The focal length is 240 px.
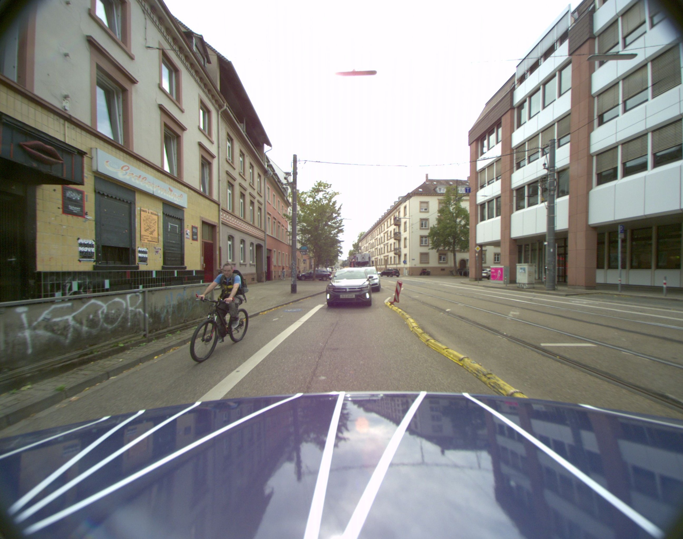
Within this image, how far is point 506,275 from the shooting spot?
19657mm

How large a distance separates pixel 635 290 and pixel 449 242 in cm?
2348

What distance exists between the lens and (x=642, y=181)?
11547 mm

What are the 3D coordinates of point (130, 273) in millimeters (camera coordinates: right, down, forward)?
(-7019, 55, 7918)

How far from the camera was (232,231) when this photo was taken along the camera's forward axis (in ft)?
53.1

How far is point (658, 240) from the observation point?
13847 millimetres

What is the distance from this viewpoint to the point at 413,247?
44284 mm

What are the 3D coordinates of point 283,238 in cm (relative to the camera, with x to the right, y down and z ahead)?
(-840, -481, 3398)

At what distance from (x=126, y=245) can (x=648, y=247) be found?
2914 cm

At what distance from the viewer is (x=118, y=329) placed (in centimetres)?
413

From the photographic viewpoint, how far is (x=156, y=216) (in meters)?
9.24

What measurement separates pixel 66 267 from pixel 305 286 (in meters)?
15.6

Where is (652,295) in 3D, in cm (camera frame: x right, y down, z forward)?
(1544, 117, 1194)

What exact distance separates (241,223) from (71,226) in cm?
1182

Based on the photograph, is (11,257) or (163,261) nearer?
(11,257)

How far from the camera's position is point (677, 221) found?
11.7m

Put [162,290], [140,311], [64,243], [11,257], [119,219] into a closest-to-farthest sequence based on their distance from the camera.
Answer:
1. [140,311]
2. [11,257]
3. [64,243]
4. [119,219]
5. [162,290]

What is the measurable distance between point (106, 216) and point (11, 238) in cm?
225

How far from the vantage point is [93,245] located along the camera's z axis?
6.76 metres

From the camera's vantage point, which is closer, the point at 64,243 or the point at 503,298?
the point at 64,243

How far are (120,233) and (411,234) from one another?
42021 mm

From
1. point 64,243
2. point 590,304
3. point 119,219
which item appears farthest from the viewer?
point 590,304
